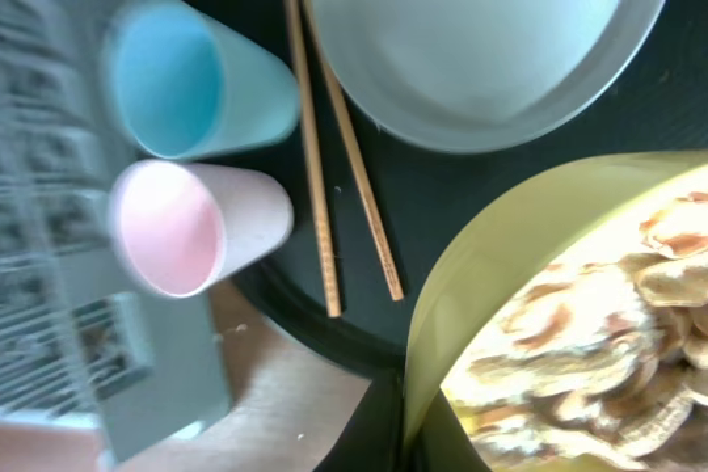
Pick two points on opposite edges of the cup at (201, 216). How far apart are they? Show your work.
Real span ≈ 7.0 cm
Edges: (194, 293), (206, 164)
Span in pixels = √((206 − 194)² + (293 − 164)²) = 130 px
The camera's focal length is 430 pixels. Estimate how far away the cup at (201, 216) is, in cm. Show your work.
Depth = focal length × real span ÷ span in pixels = 430 × 7.0 ÷ 130 = 23.2 cm
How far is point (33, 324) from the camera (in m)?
0.266
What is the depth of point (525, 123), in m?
0.237
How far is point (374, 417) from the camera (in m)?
0.069
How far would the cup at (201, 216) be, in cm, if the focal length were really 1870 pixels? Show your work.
Depth = focal length × real span ÷ span in pixels = 1870 × 7.0 ÷ 130 = 100.7 cm
